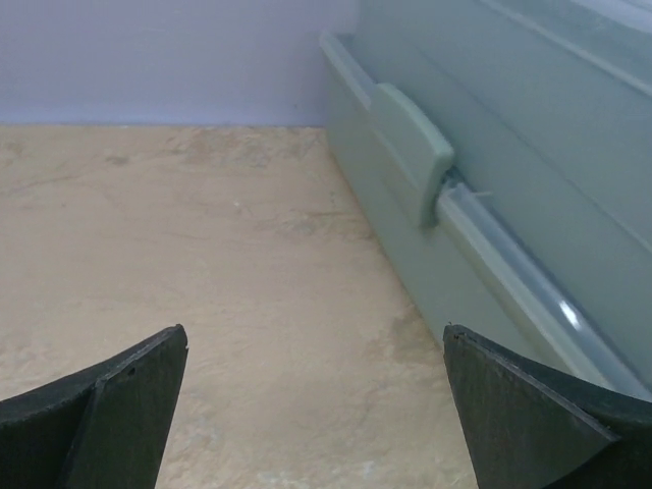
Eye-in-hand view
Prompt: The spot at pixel [552, 225] closer than the spot at pixel [308, 331]? Return JSON.
Response: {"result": true}

Prompt: Straight-line distance, the spot at pixel [152, 411] to the spot at pixel [85, 451]? Give it in cm. Return JSON.
Response: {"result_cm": 3.4}

Prompt: Estimate the distance from the camera to the spot at pixel [152, 411]. Give it in cm. Return JSON.
Response: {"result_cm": 11.6}

Prompt: I'm trying to figure out if the spot at pixel [340, 137] or the spot at pixel [645, 375] is closer to the camera. Which? Return JSON.
Response: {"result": "spot at pixel [645, 375]"}

Prompt: From where this photo was taken, how far away is the spot at pixel [484, 385]? Give it in cm. Return JSON.
Response: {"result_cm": 11.2}

Prompt: Please report the distance between the lens and the spot at pixel [85, 451]. Give it in cm. Return JSON.
Response: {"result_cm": 8.3}

